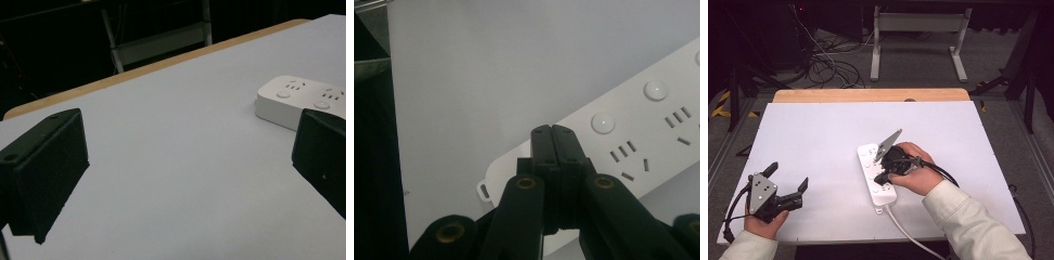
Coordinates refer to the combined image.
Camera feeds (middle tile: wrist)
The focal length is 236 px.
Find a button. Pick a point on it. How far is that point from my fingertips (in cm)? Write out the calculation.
Where the fingertips would meet: at (544, 143), depth ≈ 11.2 cm
Button: at (602, 121), depth ≈ 15.7 cm
Forward = object depth − fingertip depth = 15.7 − 11.2 = 4.5 cm
Right of the fingertips ≈ 4.2 cm
Down from the fingertips ≈ -1.2 cm
Total distance = √(forward² + right² + down²) = √(4.5² + 4.2² + (-1.2)²) = 6.3 cm
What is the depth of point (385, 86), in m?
0.305
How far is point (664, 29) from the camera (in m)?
0.205
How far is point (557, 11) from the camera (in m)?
0.222
